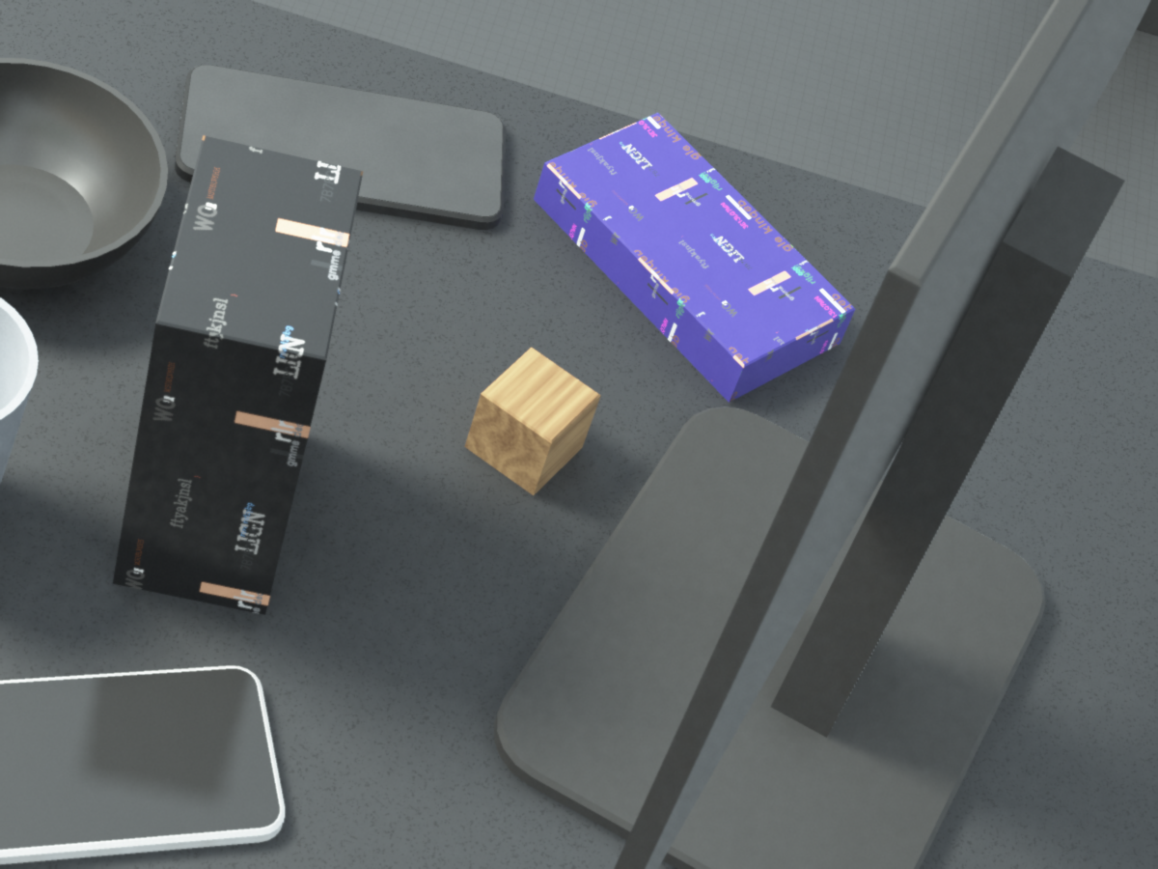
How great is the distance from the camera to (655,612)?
1.10 meters

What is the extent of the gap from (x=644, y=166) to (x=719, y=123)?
1384mm

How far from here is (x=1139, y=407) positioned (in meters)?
1.25

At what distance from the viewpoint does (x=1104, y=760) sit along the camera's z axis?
3.674 feet

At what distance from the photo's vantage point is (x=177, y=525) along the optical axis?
1.03m

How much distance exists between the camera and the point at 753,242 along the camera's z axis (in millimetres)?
1227

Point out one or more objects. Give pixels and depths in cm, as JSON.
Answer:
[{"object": "phone", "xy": [357, 132], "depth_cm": 123.9}, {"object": "monitor", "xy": [724, 490], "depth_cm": 115.2}]

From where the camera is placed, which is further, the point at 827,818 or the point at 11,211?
the point at 11,211

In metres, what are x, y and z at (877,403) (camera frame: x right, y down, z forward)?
(0.073, -0.008, 0.675)

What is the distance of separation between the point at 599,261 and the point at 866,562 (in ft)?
0.88

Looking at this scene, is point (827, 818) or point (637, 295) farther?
point (637, 295)

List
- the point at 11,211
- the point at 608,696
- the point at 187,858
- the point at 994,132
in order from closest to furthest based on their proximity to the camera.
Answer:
the point at 994,132
the point at 187,858
the point at 608,696
the point at 11,211

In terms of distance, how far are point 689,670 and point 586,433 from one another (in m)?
0.12

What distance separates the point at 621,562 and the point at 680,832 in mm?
126

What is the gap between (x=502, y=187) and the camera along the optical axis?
1.24m

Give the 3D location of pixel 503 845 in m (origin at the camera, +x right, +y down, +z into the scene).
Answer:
(-0.028, 0.153, 1.030)

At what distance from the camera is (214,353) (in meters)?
0.96

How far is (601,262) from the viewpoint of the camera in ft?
4.03
